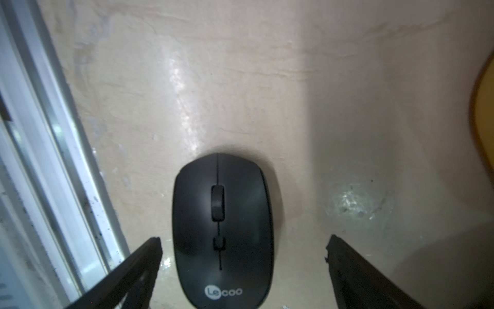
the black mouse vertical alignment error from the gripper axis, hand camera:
1.1 centimetres up
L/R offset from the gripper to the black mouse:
1.3 centimetres to the left
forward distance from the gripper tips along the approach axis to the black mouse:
0.6 centimetres
